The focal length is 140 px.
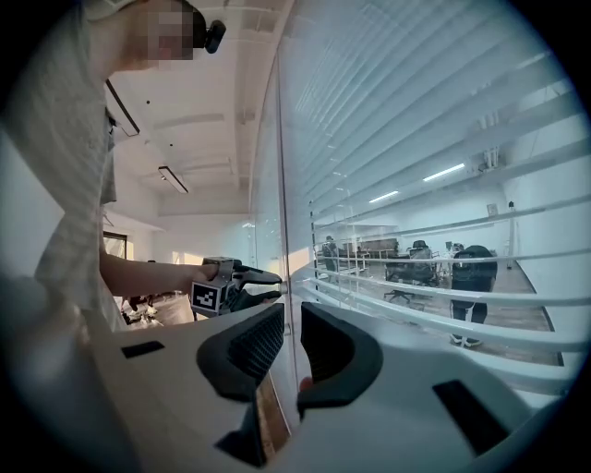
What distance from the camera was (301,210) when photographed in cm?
32.4

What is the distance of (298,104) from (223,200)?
182.68 inches

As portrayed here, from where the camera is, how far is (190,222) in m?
3.85

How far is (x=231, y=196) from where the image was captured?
4.34 m

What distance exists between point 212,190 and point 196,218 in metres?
1.06

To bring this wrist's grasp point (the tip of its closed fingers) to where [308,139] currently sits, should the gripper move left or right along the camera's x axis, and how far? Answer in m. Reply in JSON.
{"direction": "right", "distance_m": 0.041}

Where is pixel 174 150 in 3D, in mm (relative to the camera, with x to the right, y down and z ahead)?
(-2615, -1857, 2204)

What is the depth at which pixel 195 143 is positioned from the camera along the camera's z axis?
7.389 ft

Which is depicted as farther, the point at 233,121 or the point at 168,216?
the point at 168,216

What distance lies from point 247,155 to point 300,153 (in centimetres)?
336.3

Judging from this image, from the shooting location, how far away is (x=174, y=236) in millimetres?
3644

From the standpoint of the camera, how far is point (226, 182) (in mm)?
3970

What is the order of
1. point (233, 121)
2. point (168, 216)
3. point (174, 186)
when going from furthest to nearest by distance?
1. point (168, 216)
2. point (174, 186)
3. point (233, 121)

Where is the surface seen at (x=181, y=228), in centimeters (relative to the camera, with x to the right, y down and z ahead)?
(-356.9, -19.9, 373.9)

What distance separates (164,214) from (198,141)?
2896 millimetres

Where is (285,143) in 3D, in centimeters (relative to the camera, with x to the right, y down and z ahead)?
(-2.2, -25.8, 35.3)

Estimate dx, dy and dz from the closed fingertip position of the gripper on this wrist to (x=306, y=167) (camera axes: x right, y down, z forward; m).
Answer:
(0.035, -0.206, 0.192)

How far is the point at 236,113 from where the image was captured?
1.80 m

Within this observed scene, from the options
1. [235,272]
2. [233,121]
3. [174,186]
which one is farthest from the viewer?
[174,186]

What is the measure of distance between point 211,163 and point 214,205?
1.52 meters

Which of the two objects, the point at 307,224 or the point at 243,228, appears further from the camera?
the point at 243,228

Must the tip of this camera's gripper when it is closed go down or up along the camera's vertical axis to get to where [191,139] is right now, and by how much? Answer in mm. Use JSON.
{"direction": "up", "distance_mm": 1985}

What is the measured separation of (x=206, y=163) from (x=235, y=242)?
96.68 inches

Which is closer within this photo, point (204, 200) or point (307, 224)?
point (307, 224)

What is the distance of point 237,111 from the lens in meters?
1.77

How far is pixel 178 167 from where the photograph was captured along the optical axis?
9.135 ft

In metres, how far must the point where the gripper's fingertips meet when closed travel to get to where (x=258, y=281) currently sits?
0.20
